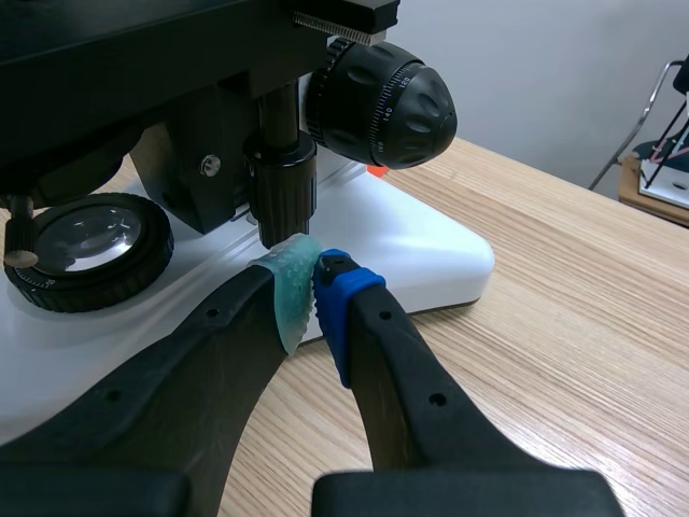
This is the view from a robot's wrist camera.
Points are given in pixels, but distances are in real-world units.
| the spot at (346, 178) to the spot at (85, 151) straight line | 15.4 centimetres |
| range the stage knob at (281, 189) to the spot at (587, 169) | 128.6 centimetres |
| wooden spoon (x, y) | Wooden spoon not visible |
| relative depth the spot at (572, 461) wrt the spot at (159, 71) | 11.6 centimetres |
